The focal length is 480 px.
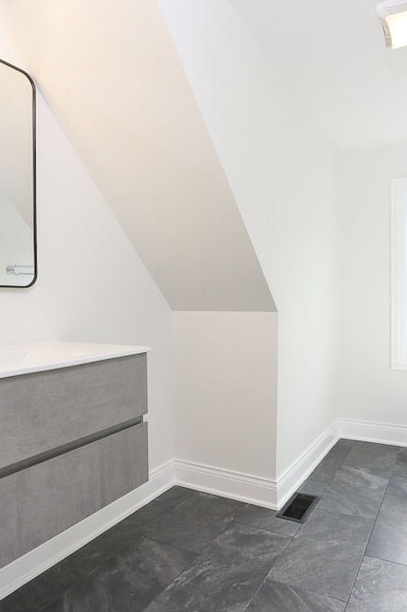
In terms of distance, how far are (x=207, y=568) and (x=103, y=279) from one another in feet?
4.32

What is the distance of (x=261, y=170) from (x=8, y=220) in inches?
44.2

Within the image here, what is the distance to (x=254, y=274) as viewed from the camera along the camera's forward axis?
232 centimetres

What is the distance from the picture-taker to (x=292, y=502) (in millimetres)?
2530

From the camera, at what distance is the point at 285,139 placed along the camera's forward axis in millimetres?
2494

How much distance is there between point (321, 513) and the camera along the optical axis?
7.85ft

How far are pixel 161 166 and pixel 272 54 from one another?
81cm

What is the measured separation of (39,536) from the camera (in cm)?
131

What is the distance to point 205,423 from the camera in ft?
8.89

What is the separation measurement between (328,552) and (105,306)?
4.80ft

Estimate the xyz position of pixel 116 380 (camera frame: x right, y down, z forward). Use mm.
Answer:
(-278, 238, 1552)

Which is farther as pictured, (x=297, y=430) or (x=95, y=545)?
(x=297, y=430)

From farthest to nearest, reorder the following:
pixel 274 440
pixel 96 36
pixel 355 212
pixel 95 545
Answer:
pixel 355 212 > pixel 274 440 > pixel 95 545 > pixel 96 36

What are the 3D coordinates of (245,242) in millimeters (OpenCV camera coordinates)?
(190, -288, 2180)

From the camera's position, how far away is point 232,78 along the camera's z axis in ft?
6.43

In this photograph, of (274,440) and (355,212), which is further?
(355,212)

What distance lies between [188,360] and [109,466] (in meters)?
1.25

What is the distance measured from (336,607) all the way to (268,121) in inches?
80.7

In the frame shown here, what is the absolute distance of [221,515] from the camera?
7.82 ft

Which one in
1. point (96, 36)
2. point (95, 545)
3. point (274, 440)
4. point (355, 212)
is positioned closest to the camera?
point (96, 36)

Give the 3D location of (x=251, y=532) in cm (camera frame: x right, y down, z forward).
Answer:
(22, 105, 220)

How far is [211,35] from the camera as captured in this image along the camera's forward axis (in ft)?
5.89

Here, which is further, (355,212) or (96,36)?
(355,212)
